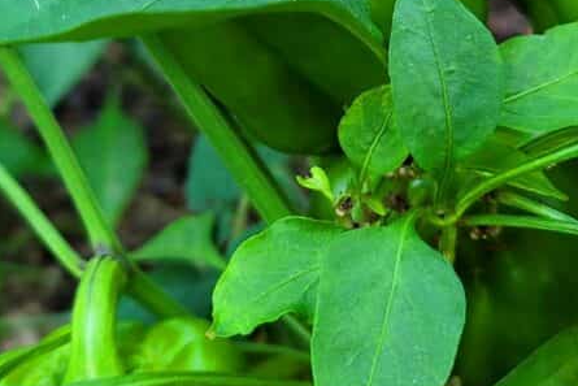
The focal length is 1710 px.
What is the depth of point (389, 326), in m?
0.298
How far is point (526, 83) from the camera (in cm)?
33.8
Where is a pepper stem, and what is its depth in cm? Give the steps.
Pixel: (96, 321)
Edge pixels: (88, 377), (104, 256)
Size in the image = sqrt((104 - 88)**2 + (377 - 256)**2) = 122 px
True size ~ 2.7 cm
Distance from the camera = focal length * true size / size in the image = 1710 * 2.7 / 122 = 37.8 cm
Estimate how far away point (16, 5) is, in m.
0.310
